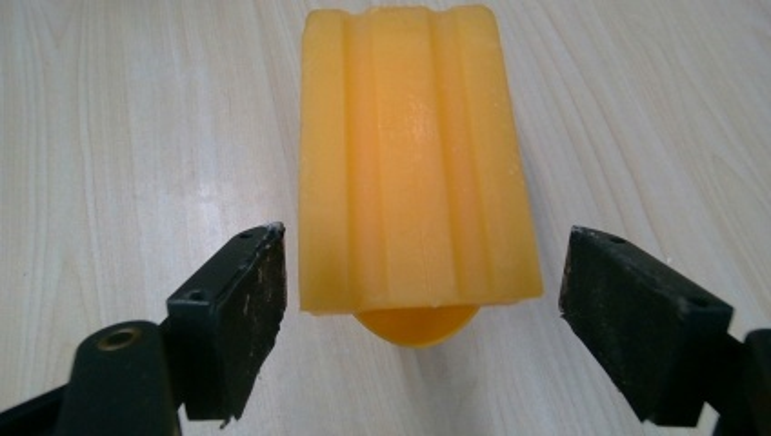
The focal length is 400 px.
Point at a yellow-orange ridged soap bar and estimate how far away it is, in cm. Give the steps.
Pixel: (419, 238)
Edge pixels: (301, 179), (520, 173)
Size in pixels = sqrt((520 - 301)^2 + (179 - 173)^2) = 219 px
Physical size ≈ 7.0 cm
Distance from the camera = focal length * physical size / size in pixels = 400 * 7.0 / 219 = 12.8 cm
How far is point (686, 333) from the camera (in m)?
0.063
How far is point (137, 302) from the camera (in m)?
0.196
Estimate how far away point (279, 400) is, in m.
0.183
